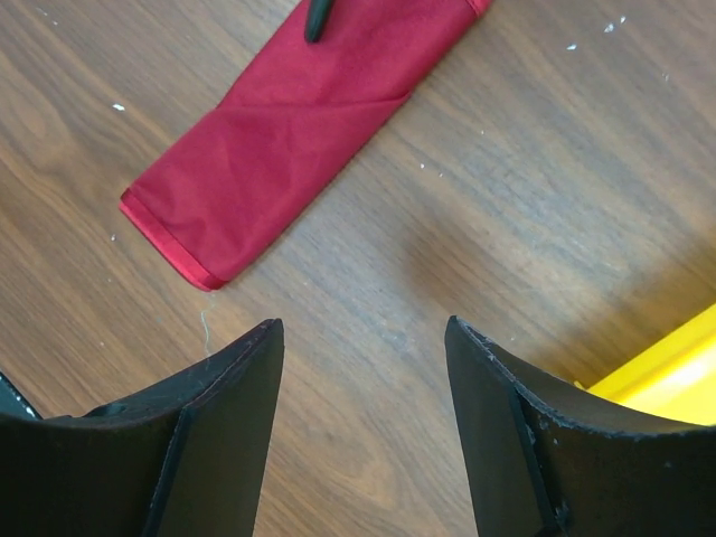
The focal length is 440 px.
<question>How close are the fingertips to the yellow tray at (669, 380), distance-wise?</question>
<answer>Around 5.3 inches.</answer>
